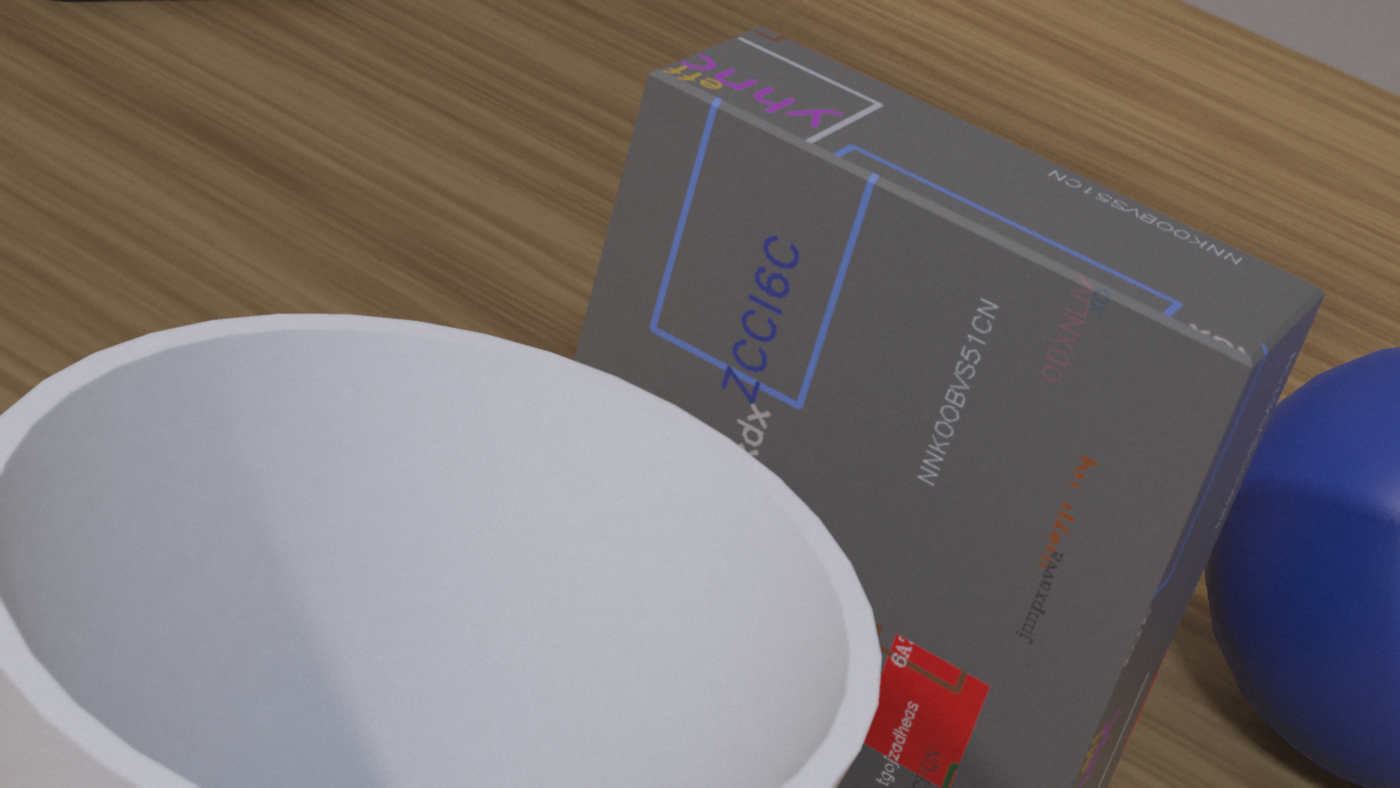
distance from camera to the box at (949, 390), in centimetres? Looks like 27.4 cm.
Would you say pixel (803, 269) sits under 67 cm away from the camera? Yes.
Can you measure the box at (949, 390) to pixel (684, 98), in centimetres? It's about 4.6 cm.
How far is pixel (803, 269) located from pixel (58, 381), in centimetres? roughly 9.2 cm
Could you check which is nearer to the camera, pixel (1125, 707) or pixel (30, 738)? Pixel (30, 738) is the nearer one.
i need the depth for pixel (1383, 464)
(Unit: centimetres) 32.1 cm.
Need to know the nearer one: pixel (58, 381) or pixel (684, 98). Pixel (58, 381) is closest.
